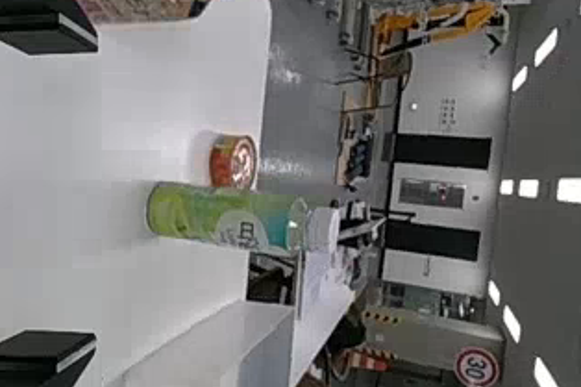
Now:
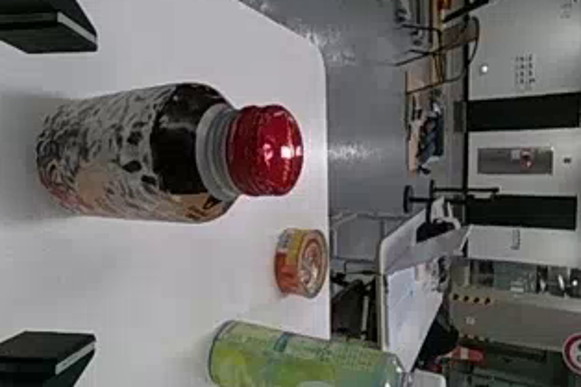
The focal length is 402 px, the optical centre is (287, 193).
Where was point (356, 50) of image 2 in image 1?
[300, 65]
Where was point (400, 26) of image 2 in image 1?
[343, 49]
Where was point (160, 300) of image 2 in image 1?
[115, 129]
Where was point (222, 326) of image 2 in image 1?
[162, 183]
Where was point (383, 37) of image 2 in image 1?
[327, 58]
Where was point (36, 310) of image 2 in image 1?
[24, 76]
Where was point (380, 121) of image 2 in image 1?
[315, 135]
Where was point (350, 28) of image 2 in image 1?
[298, 42]
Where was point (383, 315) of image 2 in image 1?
[298, 289]
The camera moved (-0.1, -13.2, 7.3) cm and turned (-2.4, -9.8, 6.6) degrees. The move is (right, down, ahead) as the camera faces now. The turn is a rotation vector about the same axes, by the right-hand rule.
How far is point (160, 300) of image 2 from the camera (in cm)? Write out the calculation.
In image 1: (115, 129)
Lens distortion: small
Corrected for the turn = (115, 129) rotated by (2.4, 9.8, -6.6) degrees = (184, 131)
Disparity in y = 131 − 300 = -169 px
Pixels from centre = 131 − 193 = -62 px
Depth = (focal length × move down − pixels from centre × move ahead) / disparity = (402 × (-13.2) − (-62) × 7.3) / (-169) = (-5306.4 − (-452.6)) / (-169) = -4853.8 / (-169) = 28.7 cm
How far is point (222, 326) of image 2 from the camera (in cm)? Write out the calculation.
In image 1: (162, 183)
Lens distortion: small
Corrected for the turn = (162, 183) rotated by (2.4, 9.8, -6.6) degrees = (233, 177)
Disparity in y = 177 − 326 = -149 px
Pixels from centre = 177 − 193 = -16 px
Depth = (focal length × move down − pixels from centre × move ahead) / disparity = (402 × (-13.2) − (-16) × 7.3) / (-149) = (-5306.4 − (-116.8)) / (-149) = -5189.6 / (-149) = 34.8 cm
